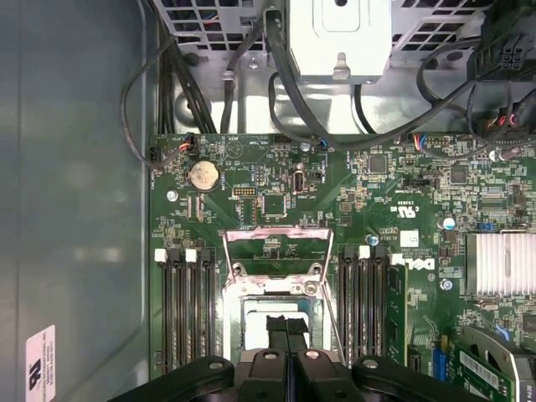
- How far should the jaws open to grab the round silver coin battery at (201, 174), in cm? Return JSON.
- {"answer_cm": 2.0}
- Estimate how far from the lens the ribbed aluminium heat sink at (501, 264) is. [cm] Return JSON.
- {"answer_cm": 22.7}
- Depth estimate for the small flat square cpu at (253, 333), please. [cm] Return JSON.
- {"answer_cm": 22.8}
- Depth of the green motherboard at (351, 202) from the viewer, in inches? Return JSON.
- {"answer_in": 9.3}
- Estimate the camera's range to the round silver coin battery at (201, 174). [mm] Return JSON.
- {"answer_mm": 232}
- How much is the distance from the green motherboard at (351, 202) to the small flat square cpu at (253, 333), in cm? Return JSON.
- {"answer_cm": 11.5}
